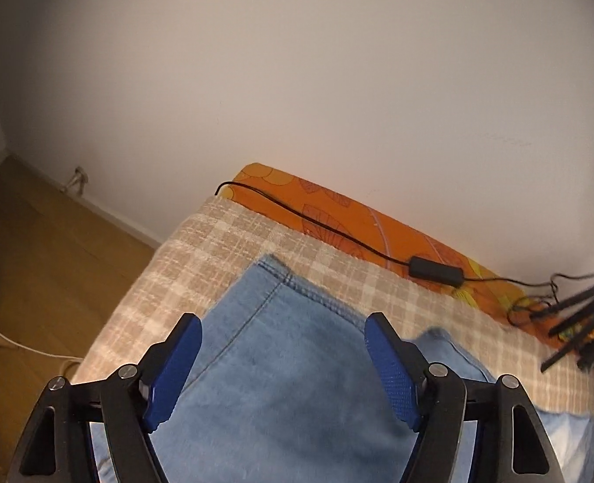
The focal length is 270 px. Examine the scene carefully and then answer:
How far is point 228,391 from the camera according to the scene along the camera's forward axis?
5.77 inches

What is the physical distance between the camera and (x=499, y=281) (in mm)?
278

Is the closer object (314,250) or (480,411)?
(480,411)

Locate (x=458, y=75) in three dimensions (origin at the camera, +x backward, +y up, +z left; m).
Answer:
(-0.168, 0.142, -0.140)

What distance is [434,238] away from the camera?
29.8 centimetres

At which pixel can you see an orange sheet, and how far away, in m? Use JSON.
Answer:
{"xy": [334, 212], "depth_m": 0.281}

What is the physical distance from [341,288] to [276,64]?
0.704 ft

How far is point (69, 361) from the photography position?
0.347 m

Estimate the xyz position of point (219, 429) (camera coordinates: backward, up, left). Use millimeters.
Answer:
(-128, -113, 45)

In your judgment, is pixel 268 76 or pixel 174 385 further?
pixel 268 76

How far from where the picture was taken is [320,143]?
266 mm

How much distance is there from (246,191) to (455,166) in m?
0.220

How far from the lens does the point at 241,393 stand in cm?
14.7

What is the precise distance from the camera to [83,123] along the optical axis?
13.75 inches

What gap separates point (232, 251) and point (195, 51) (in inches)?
8.65

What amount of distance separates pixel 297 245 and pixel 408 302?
11.6 cm

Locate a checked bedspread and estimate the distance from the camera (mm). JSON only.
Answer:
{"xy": [202, 252], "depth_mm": 213}

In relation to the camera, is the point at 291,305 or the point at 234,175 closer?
the point at 291,305

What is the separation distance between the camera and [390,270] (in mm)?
252
